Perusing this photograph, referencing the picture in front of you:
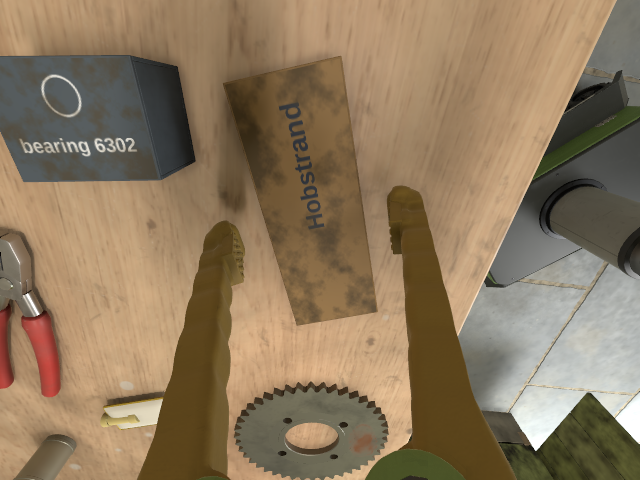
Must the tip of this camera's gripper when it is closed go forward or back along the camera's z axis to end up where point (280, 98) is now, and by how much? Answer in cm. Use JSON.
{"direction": "back", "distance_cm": 2.5}

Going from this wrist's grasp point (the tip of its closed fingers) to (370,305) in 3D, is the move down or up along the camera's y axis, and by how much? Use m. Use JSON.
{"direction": "down", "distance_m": 0.056}

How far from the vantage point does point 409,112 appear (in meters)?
0.184

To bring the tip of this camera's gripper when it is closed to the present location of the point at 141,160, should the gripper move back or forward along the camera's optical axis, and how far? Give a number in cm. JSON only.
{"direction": "back", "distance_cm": 2.8}

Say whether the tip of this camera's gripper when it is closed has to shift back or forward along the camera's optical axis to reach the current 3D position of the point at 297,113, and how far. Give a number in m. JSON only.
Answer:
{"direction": "back", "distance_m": 0.022}

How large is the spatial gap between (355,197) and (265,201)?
0.174 feet

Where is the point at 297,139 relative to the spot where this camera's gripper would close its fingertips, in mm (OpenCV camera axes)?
(-8, -44, -17)

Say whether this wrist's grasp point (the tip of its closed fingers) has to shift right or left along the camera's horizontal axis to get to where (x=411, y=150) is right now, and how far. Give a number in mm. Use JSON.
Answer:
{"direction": "right", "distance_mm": 65}

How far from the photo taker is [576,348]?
4.923 ft

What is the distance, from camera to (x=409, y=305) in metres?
0.084

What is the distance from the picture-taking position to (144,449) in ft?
1.099

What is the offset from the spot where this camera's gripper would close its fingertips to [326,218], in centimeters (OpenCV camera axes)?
(0.8, -0.3, 0.4)

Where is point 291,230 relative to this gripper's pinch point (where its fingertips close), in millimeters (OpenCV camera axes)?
(-14, 4, 7)

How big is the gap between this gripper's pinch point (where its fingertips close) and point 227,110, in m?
0.089

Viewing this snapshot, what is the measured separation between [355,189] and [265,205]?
54 millimetres

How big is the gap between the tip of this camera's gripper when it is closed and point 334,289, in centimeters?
5.3

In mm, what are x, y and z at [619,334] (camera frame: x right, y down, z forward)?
(1503, 474, 1464)

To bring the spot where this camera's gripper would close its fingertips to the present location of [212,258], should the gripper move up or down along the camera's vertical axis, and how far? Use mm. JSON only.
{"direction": "down", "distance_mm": 19}

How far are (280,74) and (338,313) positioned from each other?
0.501 ft

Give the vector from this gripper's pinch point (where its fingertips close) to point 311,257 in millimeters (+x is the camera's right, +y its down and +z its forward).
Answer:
(-2, 21, 15)
